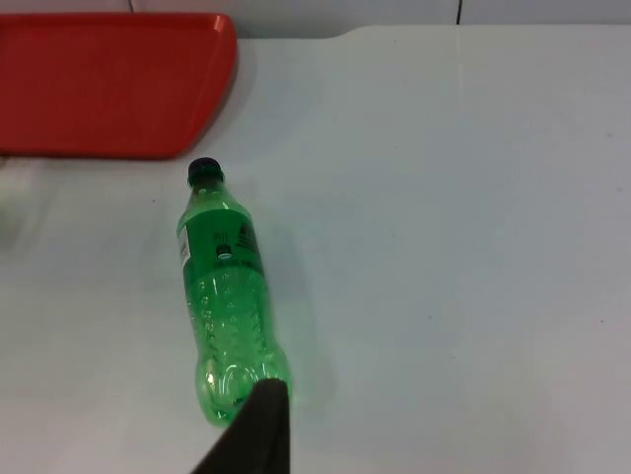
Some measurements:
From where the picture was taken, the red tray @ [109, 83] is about 67.9 cm away.
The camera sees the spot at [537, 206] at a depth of 53.0 cm.
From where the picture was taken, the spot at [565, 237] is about 50.6 cm away.
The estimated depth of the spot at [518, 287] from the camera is 47.6 cm.
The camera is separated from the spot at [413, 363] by 43.8 cm.
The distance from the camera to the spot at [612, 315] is 45.4 cm.
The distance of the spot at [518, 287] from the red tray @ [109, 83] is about 49.0 cm.
